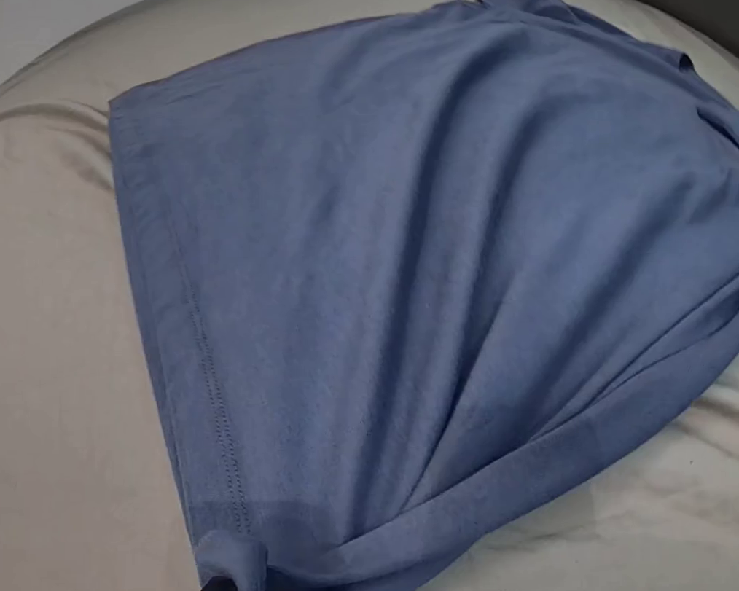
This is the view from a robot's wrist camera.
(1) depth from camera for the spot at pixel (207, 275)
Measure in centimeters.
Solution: 17.2 centimeters
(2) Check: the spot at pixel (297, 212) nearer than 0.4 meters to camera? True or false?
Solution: true
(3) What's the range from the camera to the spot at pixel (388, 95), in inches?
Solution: 11.3 inches
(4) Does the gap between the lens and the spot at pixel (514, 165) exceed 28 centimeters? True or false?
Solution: false
